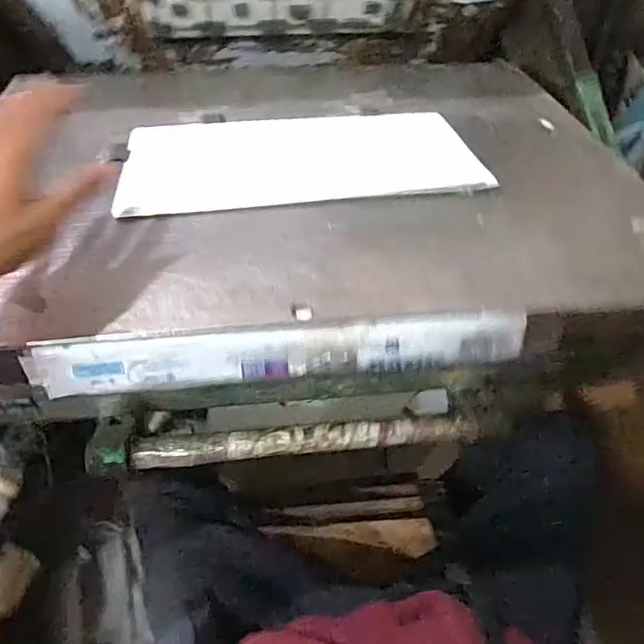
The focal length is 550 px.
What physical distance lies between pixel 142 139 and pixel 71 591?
862 mm

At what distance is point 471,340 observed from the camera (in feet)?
1.398

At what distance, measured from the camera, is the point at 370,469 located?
4.331 feet

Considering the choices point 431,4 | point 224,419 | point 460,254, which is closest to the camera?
point 460,254

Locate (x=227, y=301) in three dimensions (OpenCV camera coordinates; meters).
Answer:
(-0.072, -0.017, 0.418)

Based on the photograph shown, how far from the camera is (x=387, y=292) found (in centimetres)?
42.7

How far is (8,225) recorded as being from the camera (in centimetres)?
34.5

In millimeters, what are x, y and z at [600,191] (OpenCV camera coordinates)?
(272, -128, 535)

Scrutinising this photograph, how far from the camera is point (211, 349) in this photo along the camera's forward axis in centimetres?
40.3

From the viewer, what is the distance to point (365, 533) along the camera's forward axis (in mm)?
629

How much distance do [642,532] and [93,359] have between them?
0.792m

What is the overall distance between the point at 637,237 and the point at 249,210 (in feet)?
1.142

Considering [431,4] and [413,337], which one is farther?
[431,4]

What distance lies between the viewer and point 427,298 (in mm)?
426

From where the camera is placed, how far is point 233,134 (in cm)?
59.6

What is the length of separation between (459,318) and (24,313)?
0.320 meters

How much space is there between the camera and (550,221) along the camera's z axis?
497mm

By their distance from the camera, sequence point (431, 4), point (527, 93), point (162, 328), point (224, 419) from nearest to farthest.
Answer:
point (162, 328) → point (527, 93) → point (431, 4) → point (224, 419)

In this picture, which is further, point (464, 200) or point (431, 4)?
point (431, 4)

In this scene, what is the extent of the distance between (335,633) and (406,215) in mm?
353

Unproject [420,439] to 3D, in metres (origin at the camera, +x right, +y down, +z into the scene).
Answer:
(0.098, 0.115, 0.566)

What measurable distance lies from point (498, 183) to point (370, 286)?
7.59 inches
